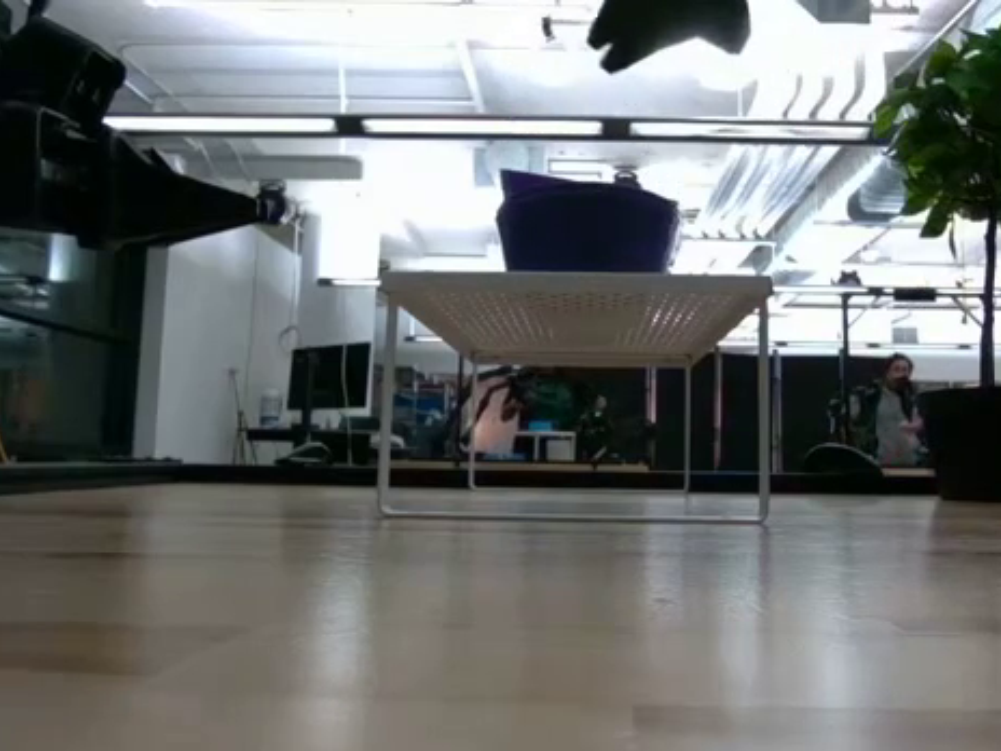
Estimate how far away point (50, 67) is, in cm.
37.2
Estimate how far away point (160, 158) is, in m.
0.43
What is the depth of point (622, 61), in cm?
46.8
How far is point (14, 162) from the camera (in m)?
0.32
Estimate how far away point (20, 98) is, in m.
0.32
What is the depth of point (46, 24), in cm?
37.1
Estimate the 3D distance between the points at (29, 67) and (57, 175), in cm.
7.4
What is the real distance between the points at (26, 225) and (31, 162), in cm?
2.8
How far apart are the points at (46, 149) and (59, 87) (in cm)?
3.4
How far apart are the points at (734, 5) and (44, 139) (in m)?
0.43
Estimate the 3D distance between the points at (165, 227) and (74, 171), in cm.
4.7
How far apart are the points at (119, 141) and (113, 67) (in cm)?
7.4
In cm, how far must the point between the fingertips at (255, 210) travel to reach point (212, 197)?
2.8
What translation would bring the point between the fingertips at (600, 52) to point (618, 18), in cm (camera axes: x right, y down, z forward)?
1.0, -0.9, -2.6
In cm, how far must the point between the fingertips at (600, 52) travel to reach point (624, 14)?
3.3
